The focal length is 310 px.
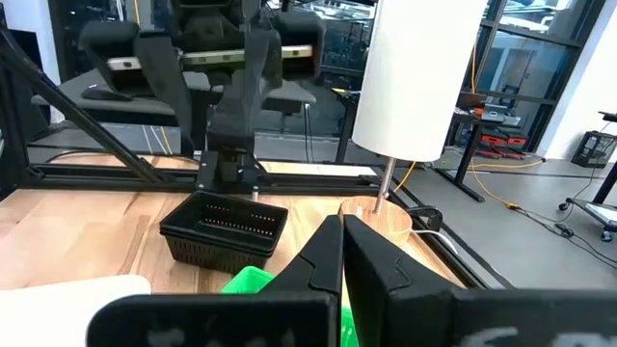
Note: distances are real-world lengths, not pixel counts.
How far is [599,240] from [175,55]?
3.58 metres

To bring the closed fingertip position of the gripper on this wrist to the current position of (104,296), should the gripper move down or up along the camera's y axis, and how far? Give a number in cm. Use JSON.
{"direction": "down", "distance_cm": 9.4}

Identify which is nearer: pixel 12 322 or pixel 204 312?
pixel 204 312

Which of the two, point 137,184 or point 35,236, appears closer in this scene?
point 35,236

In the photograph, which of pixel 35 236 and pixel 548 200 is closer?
pixel 35 236

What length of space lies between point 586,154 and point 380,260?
578.2 centimetres

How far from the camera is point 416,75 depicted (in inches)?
17.82

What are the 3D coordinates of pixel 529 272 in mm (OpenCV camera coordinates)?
(1428, 663, 2077)

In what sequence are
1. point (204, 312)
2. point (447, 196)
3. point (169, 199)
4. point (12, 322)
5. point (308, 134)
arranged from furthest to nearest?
point (308, 134), point (447, 196), point (169, 199), point (12, 322), point (204, 312)

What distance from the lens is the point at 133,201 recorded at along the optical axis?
1.832 ft

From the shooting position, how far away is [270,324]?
0.04 meters

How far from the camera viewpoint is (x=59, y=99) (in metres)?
0.50

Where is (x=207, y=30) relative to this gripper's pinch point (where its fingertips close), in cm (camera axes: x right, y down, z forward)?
(-9.4, -12.8, 12.8)

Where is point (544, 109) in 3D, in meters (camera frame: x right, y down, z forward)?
(3.219, -0.910, 4.383)

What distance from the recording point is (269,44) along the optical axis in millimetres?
243

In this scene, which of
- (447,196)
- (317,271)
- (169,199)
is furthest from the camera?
(447,196)

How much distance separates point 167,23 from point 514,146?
500.3 centimetres

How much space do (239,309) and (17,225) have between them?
606 mm

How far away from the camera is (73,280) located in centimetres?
38.3

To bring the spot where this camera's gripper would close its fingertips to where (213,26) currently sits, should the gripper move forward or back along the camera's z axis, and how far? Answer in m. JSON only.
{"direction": "forward", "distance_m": 0.127}

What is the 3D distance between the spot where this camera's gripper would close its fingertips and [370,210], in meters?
0.51

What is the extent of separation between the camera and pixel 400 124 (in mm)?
478

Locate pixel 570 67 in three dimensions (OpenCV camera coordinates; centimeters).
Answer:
(339.7, -141.8, 414.7)

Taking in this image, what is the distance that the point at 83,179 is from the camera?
1.871 ft

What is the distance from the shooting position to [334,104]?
3572mm

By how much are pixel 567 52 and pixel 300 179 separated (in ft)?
16.44

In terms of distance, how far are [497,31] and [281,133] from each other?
297.0 cm
